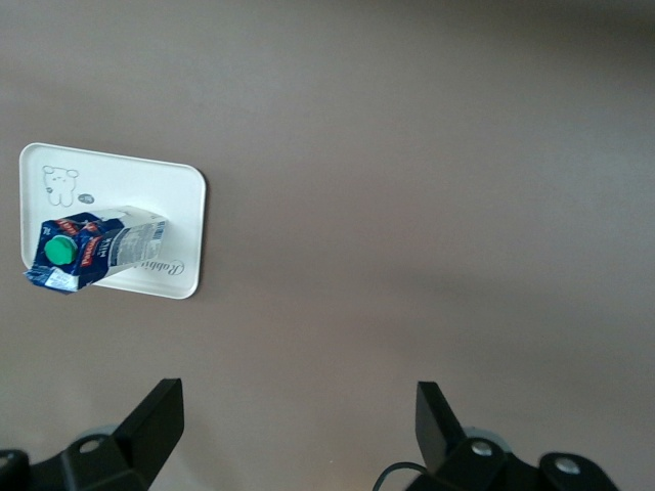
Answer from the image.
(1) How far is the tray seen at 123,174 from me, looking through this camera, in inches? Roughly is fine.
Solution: Depth: 25 in.
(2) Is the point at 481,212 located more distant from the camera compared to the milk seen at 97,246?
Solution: yes
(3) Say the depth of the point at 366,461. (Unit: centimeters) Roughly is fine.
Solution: Roughly 70 cm.
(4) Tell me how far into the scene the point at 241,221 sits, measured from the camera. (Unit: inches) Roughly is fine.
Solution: About 25 in from the camera.
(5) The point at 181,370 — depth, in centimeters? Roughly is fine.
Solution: About 69 cm from the camera.
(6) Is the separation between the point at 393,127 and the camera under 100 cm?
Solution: yes
